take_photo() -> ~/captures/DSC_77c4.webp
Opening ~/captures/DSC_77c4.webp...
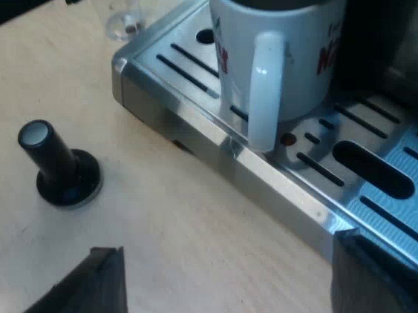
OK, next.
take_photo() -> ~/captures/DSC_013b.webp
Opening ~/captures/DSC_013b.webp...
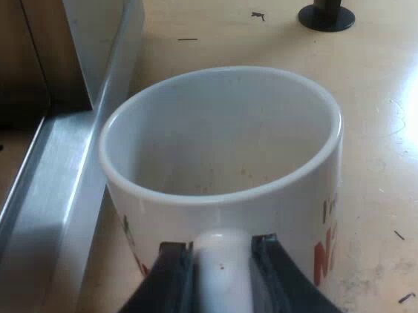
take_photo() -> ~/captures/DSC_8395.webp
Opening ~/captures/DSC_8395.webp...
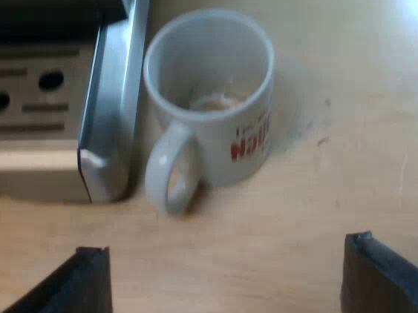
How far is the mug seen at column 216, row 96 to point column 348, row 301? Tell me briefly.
Roughly 0.274 m.
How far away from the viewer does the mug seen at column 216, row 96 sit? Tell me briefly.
Approximately 0.370 m.
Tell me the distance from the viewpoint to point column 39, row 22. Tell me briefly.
Close to 0.367 m.
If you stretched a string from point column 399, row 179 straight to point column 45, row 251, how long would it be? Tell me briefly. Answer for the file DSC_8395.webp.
About 0.269 m, straight-line.
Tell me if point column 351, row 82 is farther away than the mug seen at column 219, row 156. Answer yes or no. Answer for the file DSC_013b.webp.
yes
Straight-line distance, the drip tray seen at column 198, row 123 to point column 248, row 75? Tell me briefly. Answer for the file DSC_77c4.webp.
Somewhere around 0.063 m.
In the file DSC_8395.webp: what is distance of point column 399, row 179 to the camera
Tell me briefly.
The camera is 0.338 m from point column 399, row 179.
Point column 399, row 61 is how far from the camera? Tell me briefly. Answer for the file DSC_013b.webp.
It's roughly 0.364 m from the lens.
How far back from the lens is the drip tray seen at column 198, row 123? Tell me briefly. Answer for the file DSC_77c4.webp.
0.334 m.
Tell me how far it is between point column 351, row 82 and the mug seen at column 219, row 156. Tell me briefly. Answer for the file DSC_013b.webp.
Just about 0.190 m.
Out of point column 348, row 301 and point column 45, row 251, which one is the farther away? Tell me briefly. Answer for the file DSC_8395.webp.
Looks like point column 45, row 251.
